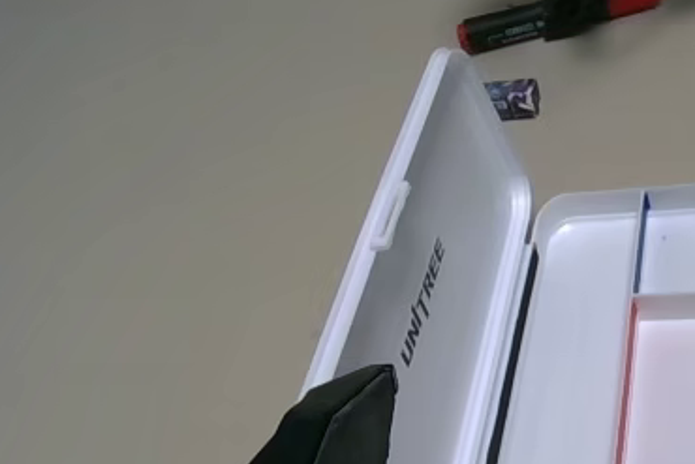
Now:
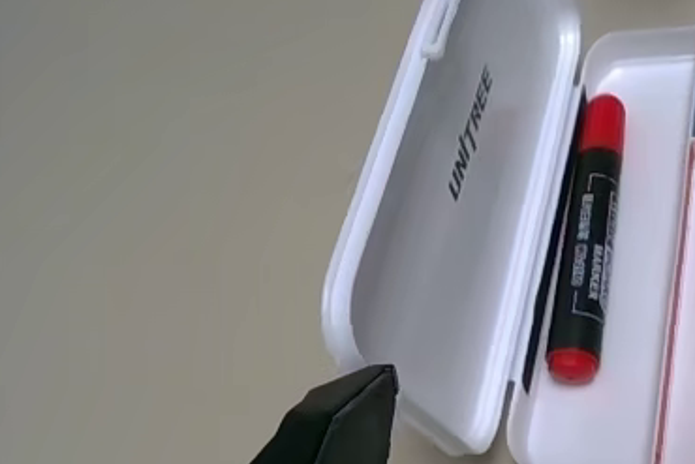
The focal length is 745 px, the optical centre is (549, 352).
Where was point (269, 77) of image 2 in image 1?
[244, 233]
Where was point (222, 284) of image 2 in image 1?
[191, 436]
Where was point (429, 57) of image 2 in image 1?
[378, 249]
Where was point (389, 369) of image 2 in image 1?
on the gripper
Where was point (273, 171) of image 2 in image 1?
[244, 324]
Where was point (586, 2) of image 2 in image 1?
[539, 162]
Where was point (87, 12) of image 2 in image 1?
[78, 170]
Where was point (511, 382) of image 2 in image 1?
out of view
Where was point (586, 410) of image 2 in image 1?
out of view
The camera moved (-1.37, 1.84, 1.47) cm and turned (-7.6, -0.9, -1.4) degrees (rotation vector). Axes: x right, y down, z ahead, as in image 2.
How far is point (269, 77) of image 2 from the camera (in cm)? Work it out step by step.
In image 1: (244, 233)
Lens distortion: small
With the camera's turn undone = (244, 233) rotated by (7.6, 0.9, 1.4) degrees = (253, 122)
Parallax in y = 122 - 77 = 45 px
Pixels from centre = 122 - 352 = -230 px
Depth = (focal length * move down - pixels from centre * move ahead) / parallax = (745 * 1.84 - (-230) * 1.47) / 45 = (1370.8 - (-338.1)) / 45 = 1708.9 / 45 = 38.0 cm
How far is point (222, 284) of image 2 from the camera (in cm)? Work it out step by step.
In image 1: (191, 436)
Lens distortion: small
With the camera's turn undone = (191, 436) rotated by (7.6, 0.9, 1.4) degrees = (206, 328)
Parallax in y = 328 - 284 = 44 px
Pixels from centre = 328 - 352 = -24 px
Depth = (focal length * move down - pixels from centre * move ahead) / parallax = (745 * 1.84 - (-24) * 1.47) / 44 = (1370.8 - (-35.28)) / 44 = 1406.08 / 44 = 32.0 cm
